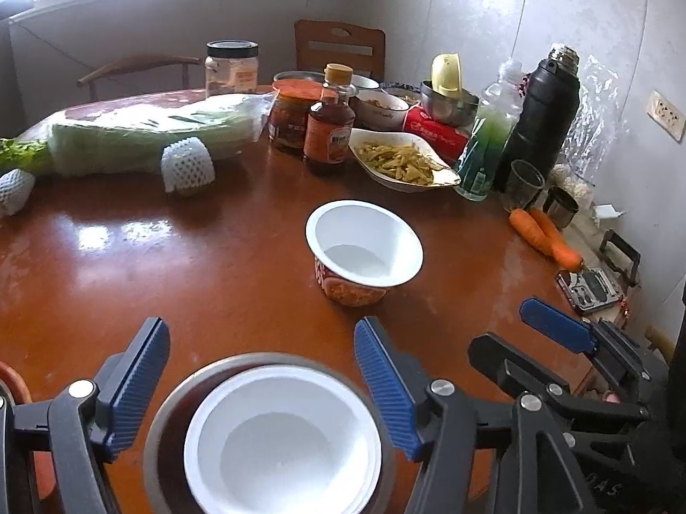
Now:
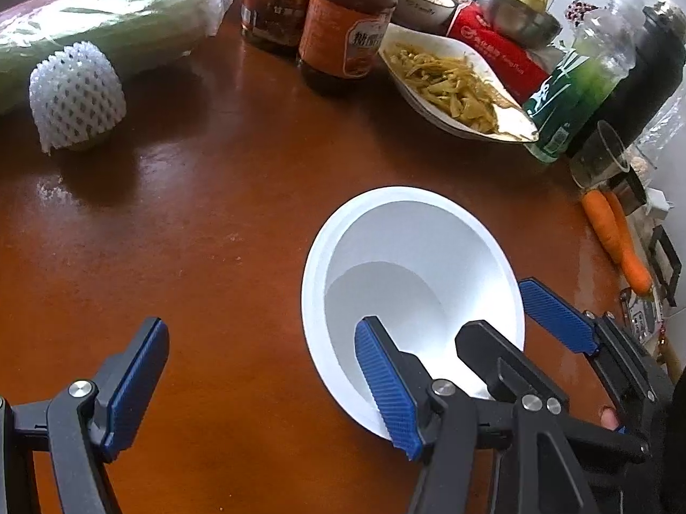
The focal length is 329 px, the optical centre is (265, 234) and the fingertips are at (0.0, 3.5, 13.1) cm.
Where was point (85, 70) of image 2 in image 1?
[194, 152]
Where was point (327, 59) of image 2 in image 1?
[319, 153]
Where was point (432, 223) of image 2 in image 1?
[372, 219]
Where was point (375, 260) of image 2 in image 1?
[345, 243]
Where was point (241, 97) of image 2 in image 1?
[272, 177]
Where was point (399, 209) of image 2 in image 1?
[352, 210]
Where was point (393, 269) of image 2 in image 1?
[357, 248]
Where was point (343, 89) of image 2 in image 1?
[330, 172]
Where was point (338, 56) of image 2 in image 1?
[325, 151]
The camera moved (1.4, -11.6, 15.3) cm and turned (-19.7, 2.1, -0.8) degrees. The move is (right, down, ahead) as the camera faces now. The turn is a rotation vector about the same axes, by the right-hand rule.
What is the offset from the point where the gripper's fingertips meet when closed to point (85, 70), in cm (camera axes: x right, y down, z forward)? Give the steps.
Match in image 1: (194, 152)
Lens distortion: too large to triangulate
Estimated depth ~ 14.8 cm
Right of the camera ~ -10.1 cm
Down from the camera ~ -9.3 cm
From the fingertips = (right, down, depth) - fingertips = (-10.1, -9.3, 14.8) - (0.0, 3.5, 13.1) = (-10.1, -12.8, 1.7) cm
If I closed now, would that point be between the fingertips? no
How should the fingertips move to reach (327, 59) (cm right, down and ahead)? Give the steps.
Match in image 1: (319, 153)
Lens distortion: too large to triangulate
Estimated depth ~ 21.4 cm
Right of the camera ~ 4.6 cm
Down from the camera ~ -12.9 cm
From the fingertips = (right, down, depth) - fingertips = (4.6, -12.9, 21.4) - (0.0, 3.5, 13.1) = (4.6, -16.4, 8.3) cm
If I closed now, would that point be between the fingertips? no
